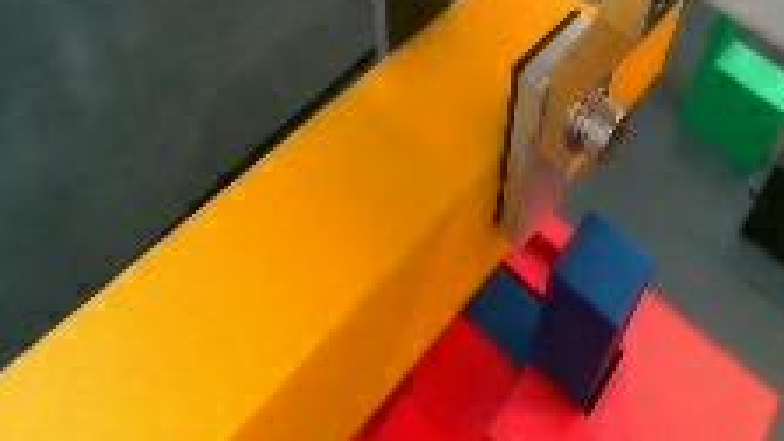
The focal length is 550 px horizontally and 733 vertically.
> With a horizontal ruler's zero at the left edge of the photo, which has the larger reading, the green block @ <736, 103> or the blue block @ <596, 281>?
The green block
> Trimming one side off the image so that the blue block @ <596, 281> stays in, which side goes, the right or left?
Left
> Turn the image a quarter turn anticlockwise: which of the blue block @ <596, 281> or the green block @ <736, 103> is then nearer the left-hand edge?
The green block
